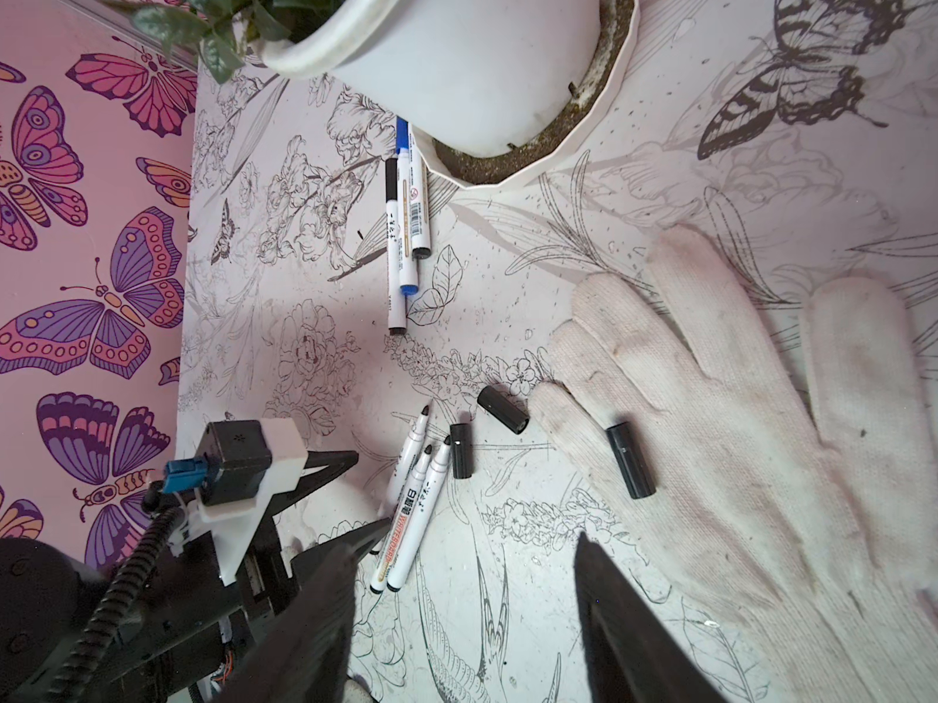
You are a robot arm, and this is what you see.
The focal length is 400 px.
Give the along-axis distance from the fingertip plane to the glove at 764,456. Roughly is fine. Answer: approximately 72 millimetres
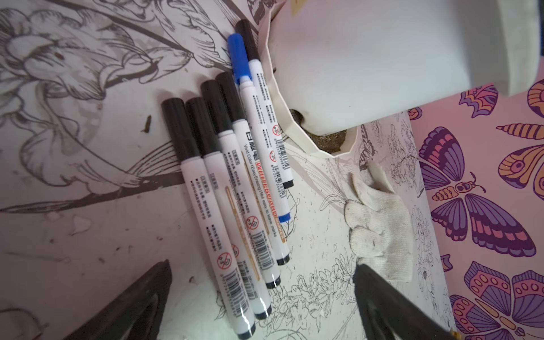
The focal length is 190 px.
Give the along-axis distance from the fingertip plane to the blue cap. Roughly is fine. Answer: approximately 110 millimetres
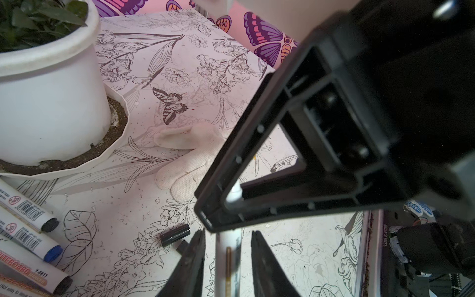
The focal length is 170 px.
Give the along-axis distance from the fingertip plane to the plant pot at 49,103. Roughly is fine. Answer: approximately 92 millimetres
